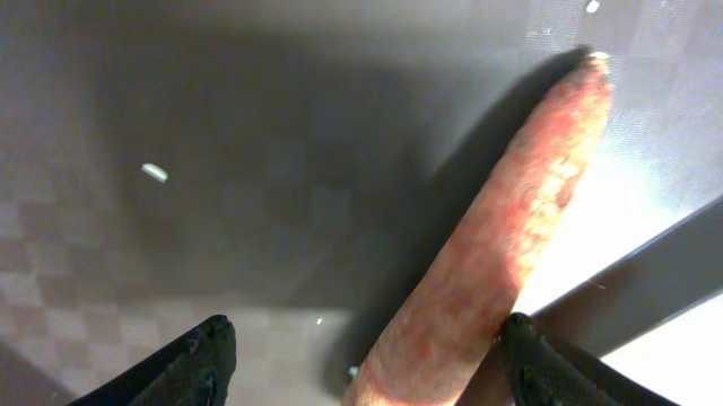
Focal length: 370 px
> Give the distance from the end effector fingertips to the orange carrot near x=433, y=344.
About 19 mm
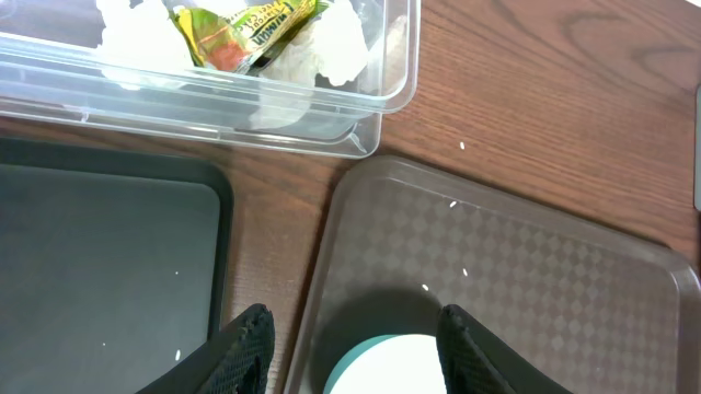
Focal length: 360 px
> Give the distance from the end effector fingertips to the brown tray near x=583, y=293.
About 333 mm
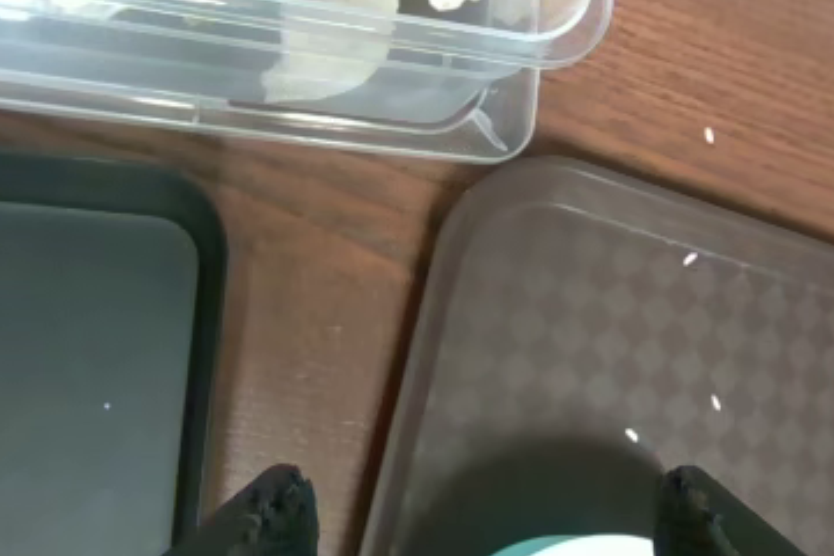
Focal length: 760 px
> Give the distance from the end effector fingertips to the brown tray near x=765, y=357.
About 247 mm
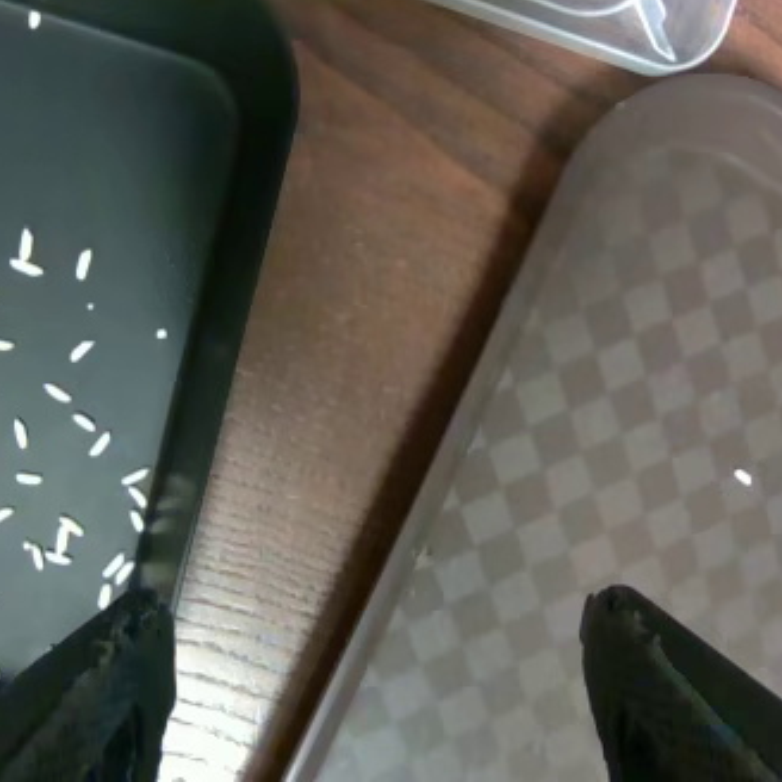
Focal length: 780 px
> Give the distance from the end effector fingertips to the black tray near x=115, y=110.
About 136 mm
